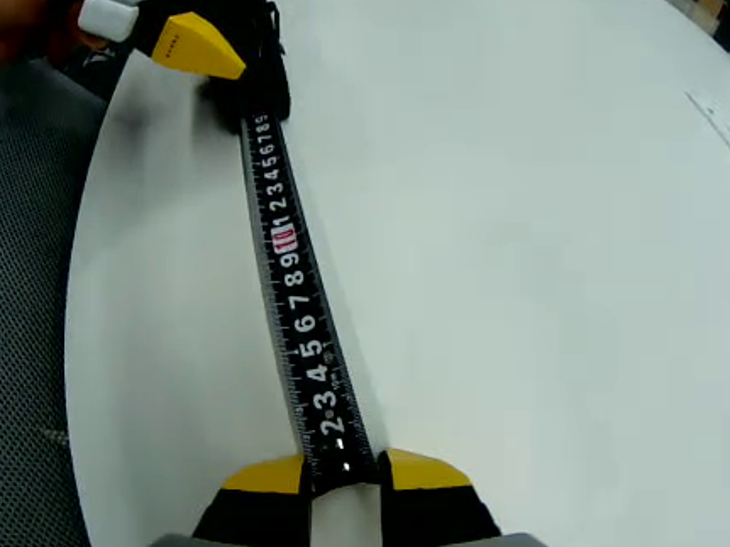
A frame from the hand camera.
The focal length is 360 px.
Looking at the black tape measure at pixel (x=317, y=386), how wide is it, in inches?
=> Roughly 1.0 inches
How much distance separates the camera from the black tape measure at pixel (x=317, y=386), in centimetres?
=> Roughly 12.6 centimetres
